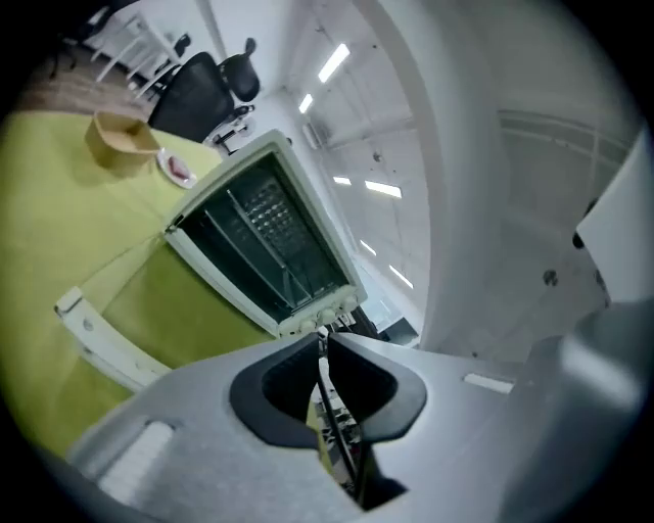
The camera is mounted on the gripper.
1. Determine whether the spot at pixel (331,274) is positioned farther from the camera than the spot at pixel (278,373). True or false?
true
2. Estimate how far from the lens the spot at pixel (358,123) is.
approx. 2919 mm
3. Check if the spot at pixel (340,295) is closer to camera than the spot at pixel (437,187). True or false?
true
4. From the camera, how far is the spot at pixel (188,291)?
approx. 205 mm
